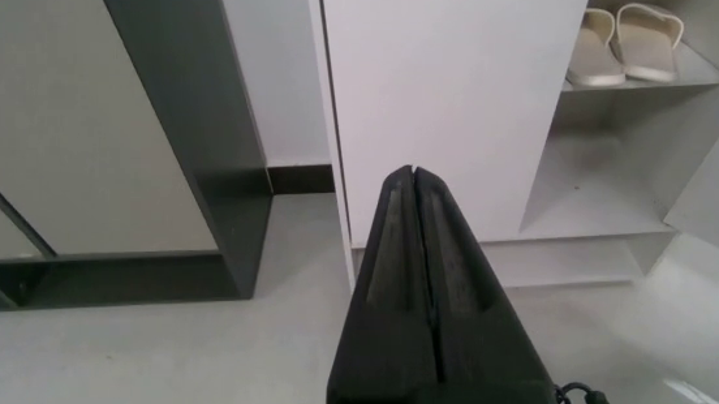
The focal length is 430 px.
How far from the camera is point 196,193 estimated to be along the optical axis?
1.718 feet

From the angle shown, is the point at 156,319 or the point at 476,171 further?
the point at 156,319

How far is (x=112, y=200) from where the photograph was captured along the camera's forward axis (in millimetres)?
527

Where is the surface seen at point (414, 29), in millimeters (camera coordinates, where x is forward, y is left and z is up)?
(376, -50, 154)

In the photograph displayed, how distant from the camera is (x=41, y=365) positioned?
0.65 meters

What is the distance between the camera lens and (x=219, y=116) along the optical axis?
597mm

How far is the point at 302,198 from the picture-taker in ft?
2.82

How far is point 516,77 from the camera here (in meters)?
0.41

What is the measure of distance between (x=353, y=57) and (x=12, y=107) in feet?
1.12

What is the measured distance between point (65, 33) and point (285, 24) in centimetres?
32.1

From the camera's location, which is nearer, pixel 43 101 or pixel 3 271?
pixel 43 101

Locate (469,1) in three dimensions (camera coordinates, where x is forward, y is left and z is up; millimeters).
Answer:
(358, -94, 171)

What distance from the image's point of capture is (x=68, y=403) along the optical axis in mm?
607

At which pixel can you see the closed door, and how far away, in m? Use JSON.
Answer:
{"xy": [446, 77], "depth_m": 0.409}

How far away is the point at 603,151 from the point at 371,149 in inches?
17.55

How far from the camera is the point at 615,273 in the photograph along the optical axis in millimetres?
663

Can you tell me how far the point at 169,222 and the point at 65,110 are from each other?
0.577ft
